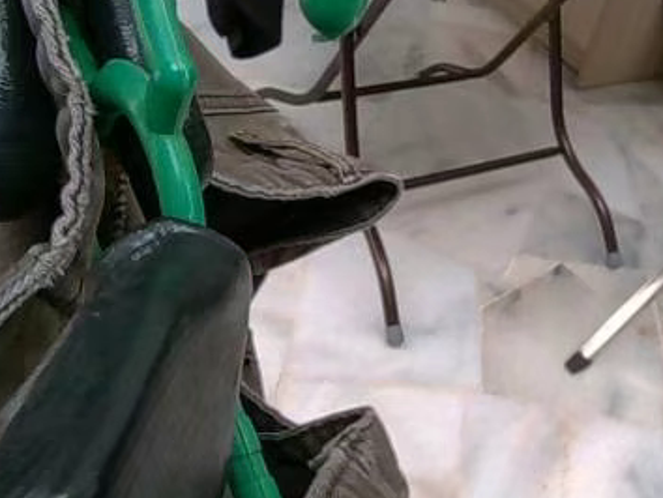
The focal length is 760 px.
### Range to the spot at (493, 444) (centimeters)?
Depth: 98.1cm.

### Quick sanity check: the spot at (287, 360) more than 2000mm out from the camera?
no

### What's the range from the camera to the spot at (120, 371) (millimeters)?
Roughly 65mm from the viewpoint.

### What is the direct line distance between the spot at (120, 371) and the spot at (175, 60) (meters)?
I'd say 0.062m.

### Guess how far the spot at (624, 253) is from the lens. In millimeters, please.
Its depth is about 1280mm.

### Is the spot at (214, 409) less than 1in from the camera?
no

